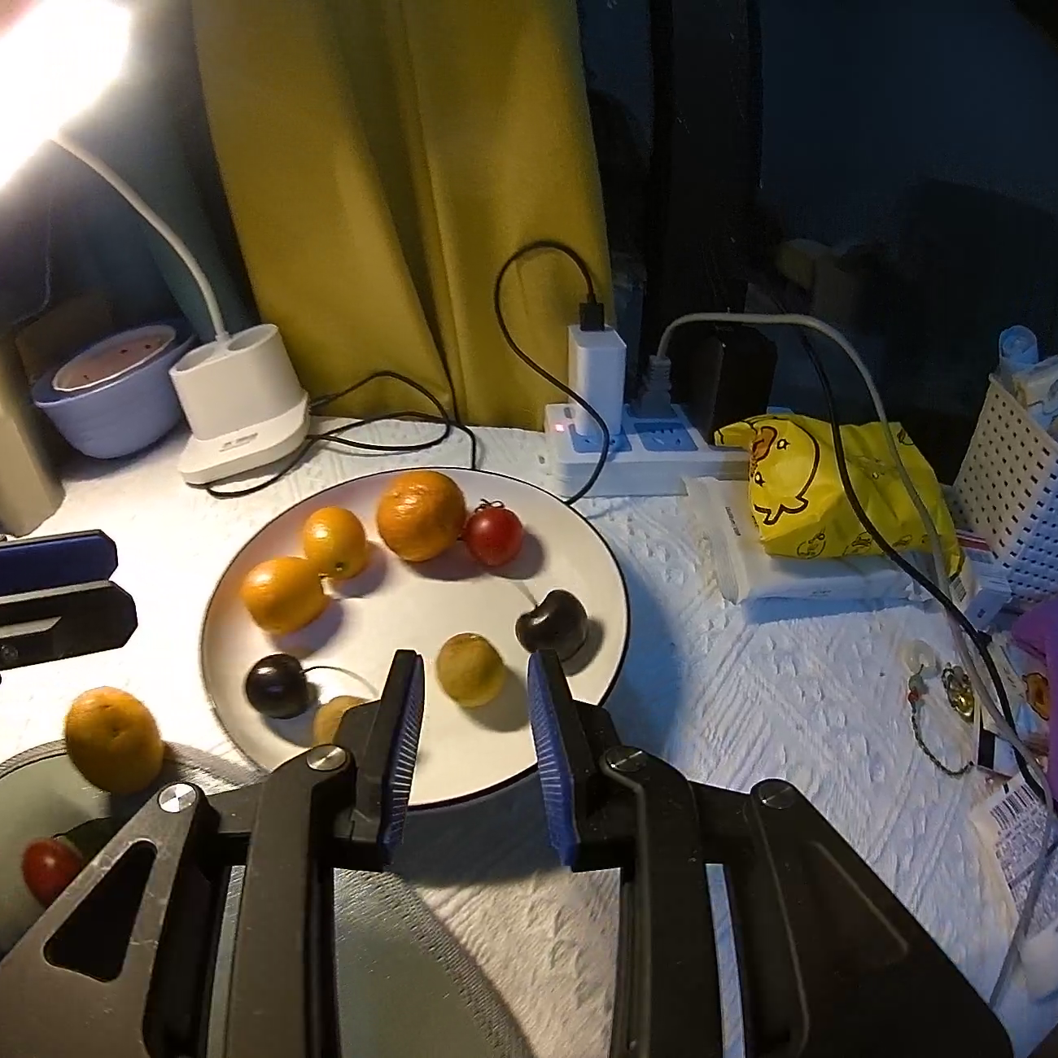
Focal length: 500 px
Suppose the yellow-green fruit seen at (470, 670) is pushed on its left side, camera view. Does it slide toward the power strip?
yes
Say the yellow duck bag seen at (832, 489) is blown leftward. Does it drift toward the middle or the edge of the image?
the middle
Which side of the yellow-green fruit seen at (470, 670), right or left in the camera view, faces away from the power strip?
left
